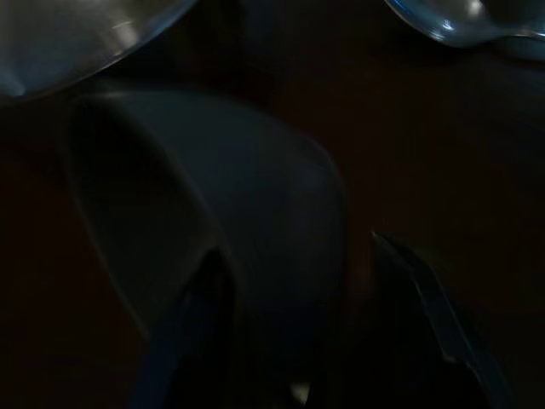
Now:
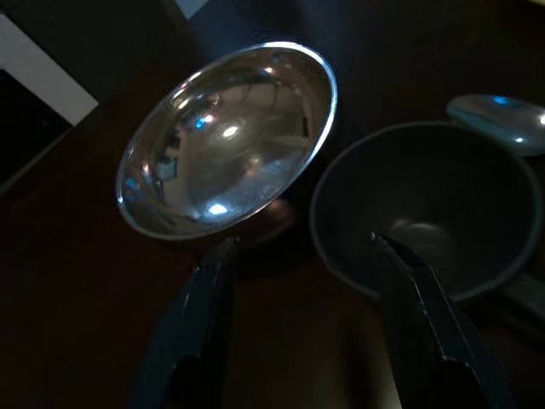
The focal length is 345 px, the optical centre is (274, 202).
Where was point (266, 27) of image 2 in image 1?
out of view
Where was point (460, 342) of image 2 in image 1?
on the gripper
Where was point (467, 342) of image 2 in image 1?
on the gripper
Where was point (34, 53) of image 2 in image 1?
out of view
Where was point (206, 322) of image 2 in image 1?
on the gripper
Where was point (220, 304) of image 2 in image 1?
on the gripper
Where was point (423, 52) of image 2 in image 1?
out of view
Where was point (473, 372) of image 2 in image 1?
on the gripper
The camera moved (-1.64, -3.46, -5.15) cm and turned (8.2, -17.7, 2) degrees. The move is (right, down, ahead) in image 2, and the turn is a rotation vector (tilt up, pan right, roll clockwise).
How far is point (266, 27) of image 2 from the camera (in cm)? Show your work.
Same point in image 1: out of view, so can't triangulate
Depth ≈ 41.6 cm
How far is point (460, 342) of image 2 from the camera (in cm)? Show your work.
Same point in image 1: it moves with the camera, so can't triangulate
Depth ≈ 6.6 cm
